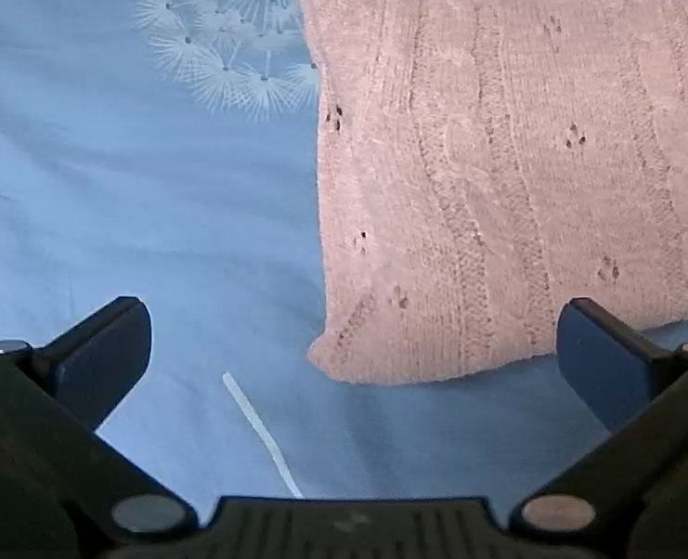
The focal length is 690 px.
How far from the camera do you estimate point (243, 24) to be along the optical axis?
12.71 inches

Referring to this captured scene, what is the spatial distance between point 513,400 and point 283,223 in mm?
122

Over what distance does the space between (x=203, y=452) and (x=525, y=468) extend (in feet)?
0.426

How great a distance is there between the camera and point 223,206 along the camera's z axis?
12.01 inches

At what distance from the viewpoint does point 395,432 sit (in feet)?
0.912

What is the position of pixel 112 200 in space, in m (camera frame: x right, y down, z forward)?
(-0.107, -0.035, 0.313)

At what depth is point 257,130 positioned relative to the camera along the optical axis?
312 mm

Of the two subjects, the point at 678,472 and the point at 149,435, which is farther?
the point at 149,435

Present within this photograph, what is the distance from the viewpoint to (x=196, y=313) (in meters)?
0.296

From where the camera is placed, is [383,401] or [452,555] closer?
[452,555]

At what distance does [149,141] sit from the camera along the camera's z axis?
1.039 ft

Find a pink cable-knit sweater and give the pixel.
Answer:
(550, 113)

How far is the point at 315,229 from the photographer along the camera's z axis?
0.297 m

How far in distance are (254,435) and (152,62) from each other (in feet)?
0.602

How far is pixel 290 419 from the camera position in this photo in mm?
284

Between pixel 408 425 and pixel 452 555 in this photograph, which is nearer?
pixel 452 555

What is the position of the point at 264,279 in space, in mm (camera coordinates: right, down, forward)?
(-33, 0, 295)

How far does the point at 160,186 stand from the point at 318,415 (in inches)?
4.91
